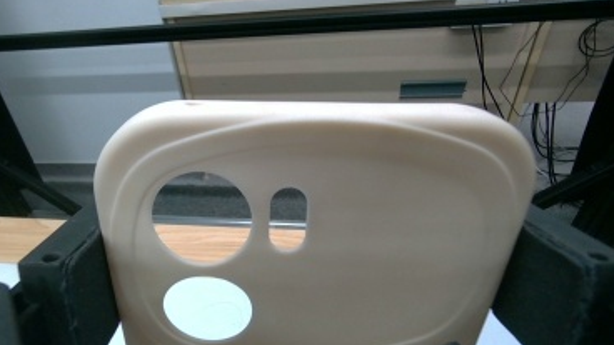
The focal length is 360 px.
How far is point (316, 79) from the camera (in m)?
1.313
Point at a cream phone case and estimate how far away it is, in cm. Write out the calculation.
Position in the image: (316, 229)
Edge pixels: (105, 239), (514, 239)
Span in pixels = 514 - 105 = 409 px
Physical span ~ 7.9 cm
Depth = focal length * physical span / span in pixels = 360 * 7.9 / 409 = 7.0 cm
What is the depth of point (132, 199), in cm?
6.5
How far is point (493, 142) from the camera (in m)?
0.062
